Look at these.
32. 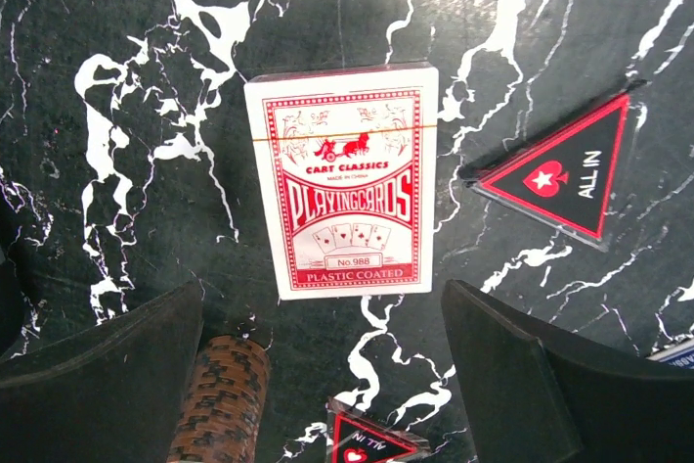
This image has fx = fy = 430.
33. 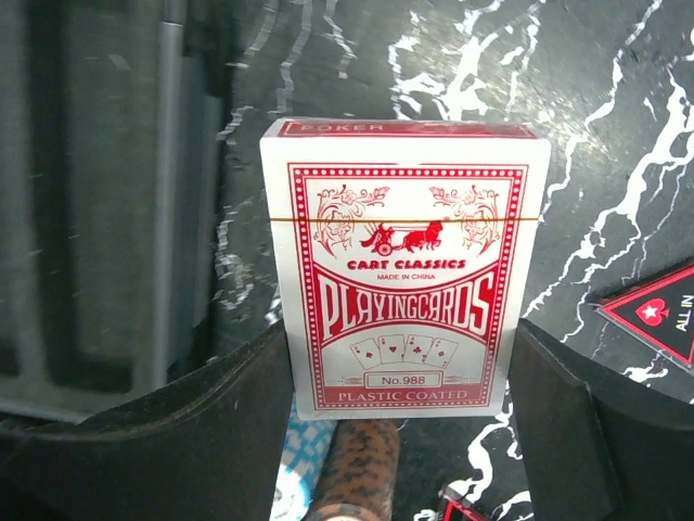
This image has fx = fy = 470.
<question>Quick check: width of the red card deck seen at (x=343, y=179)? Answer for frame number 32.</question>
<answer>roughly 6.5 centimetres</answer>
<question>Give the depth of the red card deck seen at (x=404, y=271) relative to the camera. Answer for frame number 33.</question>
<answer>About 12.1 centimetres from the camera.</answer>
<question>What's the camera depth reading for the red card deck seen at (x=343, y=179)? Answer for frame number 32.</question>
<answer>Somewhere near 15.7 centimetres.</answer>
